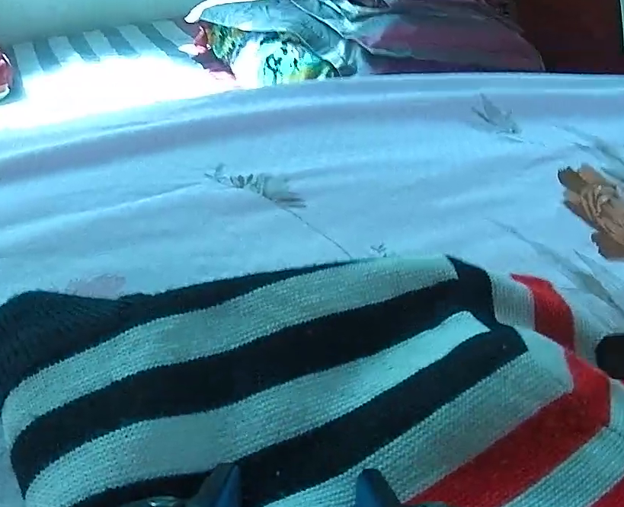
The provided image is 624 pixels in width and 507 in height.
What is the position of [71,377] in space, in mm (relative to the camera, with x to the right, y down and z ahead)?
(-77, 38, 166)

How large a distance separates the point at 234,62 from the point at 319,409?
45.53 inches

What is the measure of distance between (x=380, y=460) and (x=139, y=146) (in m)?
0.264

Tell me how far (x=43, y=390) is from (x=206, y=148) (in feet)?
0.725

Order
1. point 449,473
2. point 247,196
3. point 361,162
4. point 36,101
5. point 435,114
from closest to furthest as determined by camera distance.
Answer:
point 449,473
point 247,196
point 361,162
point 435,114
point 36,101

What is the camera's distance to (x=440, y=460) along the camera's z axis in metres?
0.159

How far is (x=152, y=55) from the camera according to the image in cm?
131.7

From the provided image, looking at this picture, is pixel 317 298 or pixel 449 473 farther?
pixel 317 298

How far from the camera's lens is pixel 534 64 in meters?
1.044

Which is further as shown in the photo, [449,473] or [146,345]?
[146,345]

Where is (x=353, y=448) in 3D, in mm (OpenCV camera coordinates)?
(13, 58, 161)

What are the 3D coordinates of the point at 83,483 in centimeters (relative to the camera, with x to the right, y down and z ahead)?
(-6.2, 6.0, 13.6)

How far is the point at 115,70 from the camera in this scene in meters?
1.230

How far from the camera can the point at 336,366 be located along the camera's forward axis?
0.188 metres

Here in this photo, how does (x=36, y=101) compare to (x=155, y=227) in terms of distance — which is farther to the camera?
(x=36, y=101)

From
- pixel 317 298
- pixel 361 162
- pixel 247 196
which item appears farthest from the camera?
pixel 361 162

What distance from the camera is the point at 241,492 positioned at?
14.0 centimetres

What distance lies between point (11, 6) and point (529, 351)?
1696 millimetres

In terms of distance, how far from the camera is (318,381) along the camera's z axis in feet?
0.596

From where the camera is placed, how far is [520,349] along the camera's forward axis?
0.190 metres

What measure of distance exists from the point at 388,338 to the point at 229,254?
0.105m

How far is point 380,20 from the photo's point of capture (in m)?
0.921

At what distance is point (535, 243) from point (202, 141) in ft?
0.707
